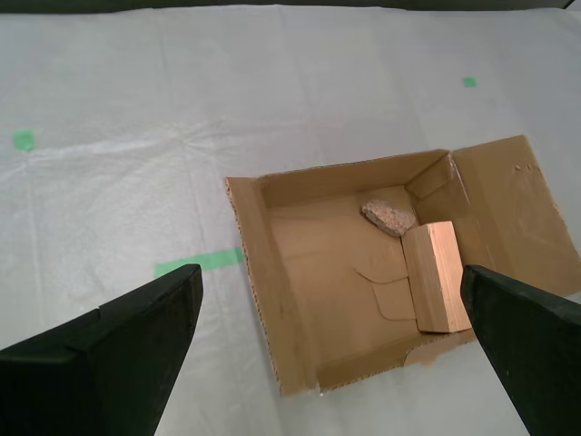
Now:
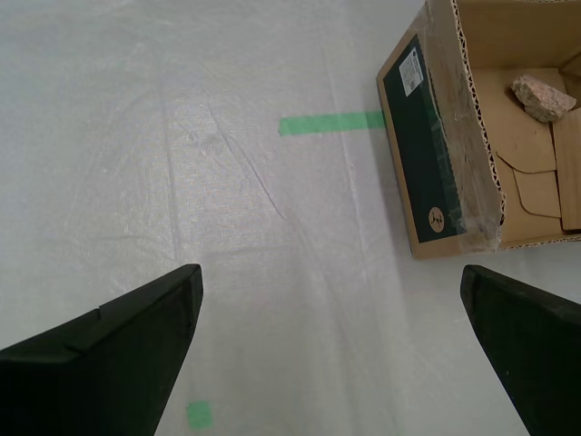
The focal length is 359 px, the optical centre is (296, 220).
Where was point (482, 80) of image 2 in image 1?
[338, 206]
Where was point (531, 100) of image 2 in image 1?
[378, 221]
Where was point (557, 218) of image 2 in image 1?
[413, 319]
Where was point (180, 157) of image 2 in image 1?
[58, 316]
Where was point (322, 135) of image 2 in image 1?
hidden
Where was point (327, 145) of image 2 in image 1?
hidden
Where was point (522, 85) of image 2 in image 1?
[368, 211]
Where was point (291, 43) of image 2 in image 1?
[165, 193]
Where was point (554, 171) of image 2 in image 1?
[406, 277]
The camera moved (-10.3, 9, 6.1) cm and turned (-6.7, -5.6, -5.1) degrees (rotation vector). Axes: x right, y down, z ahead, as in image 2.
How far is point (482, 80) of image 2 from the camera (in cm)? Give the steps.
Same point in image 1: (338, 206)
Lens distortion: small
Corrected for the turn = (338, 206) rotated by (6.7, 5.6, 5.1) degrees = (378, 169)
Parallax in x = 378 - 482 = -104 px
Pixels from centre = 378 - 296 = 82 px
Depth = (focal length * move right - pixels from centre * move ahead) / parallax = (359 * (-10.3) - 82 * 6.1) / (-104) = (-3697.7 - 500.2) / (-104) = -4197.9 / (-104) = 40.4 cm
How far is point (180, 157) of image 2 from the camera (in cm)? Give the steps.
Same point in image 1: (58, 316)
Lens distortion: small
Corrected for the turn = (58, 316) rotated by (6.7, 5.6, 5.1) degrees = (105, 250)
Parallax in y = 250 - 157 = 93 px
Pixels from centre = 250 - 220 = 30 px
Depth = (focal length * move down - pixels from centre * move ahead) / parallax = (359 * 9 - 30 * 6.1) / 93 = (3231 - 183) / 93 = 3048 / 93 = 32.8 cm
